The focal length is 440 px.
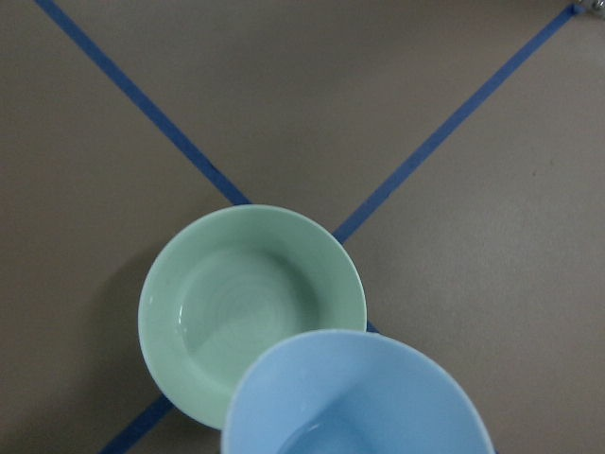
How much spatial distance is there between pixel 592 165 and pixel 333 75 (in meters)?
0.220

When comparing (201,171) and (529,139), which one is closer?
(201,171)

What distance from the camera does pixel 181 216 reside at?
11.13 inches

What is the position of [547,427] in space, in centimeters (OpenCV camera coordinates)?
(16.0, 13.2, 28.4)

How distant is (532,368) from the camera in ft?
0.962

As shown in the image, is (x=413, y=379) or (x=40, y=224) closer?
(x=413, y=379)

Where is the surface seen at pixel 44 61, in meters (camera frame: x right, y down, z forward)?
(-0.176, -0.112, 0.297)

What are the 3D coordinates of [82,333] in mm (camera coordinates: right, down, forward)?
(-128, 63, 254)

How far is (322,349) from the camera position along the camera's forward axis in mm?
148

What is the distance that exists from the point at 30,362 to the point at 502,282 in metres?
0.303

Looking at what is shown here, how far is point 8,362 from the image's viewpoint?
0.800 ft

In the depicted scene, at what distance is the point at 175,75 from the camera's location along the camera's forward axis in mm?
310

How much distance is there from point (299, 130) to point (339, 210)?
0.065 metres

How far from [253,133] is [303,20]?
0.358 feet

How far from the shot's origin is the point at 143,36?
1.034ft

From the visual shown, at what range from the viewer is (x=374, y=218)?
0.999 feet

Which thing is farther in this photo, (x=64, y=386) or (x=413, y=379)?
(x=64, y=386)

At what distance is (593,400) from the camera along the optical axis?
294 mm

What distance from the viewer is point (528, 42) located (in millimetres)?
375

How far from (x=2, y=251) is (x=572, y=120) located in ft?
1.398

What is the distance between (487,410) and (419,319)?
2.81 inches

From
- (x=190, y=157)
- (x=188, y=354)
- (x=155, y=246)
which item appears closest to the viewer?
(x=188, y=354)

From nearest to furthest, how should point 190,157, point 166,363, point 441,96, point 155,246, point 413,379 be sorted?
point 413,379 → point 166,363 → point 155,246 → point 190,157 → point 441,96
